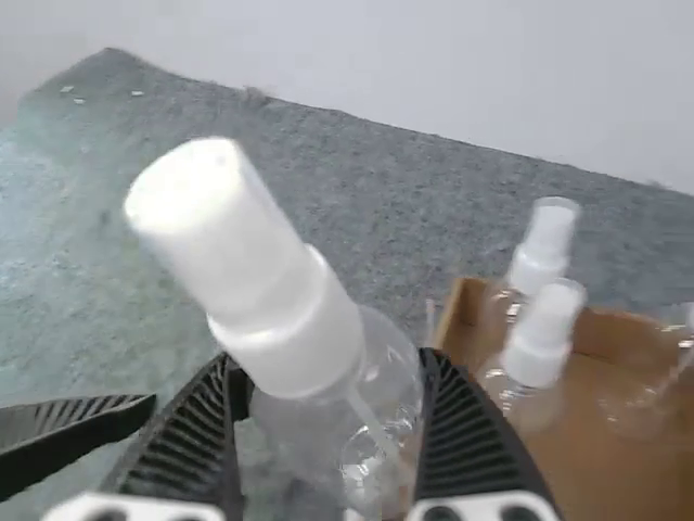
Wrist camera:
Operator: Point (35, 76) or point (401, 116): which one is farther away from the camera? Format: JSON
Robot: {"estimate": "point (35, 76)"}
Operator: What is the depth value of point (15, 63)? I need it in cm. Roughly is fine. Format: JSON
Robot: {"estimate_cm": 79}
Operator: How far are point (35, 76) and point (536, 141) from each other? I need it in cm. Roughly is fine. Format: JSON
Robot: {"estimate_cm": 79}
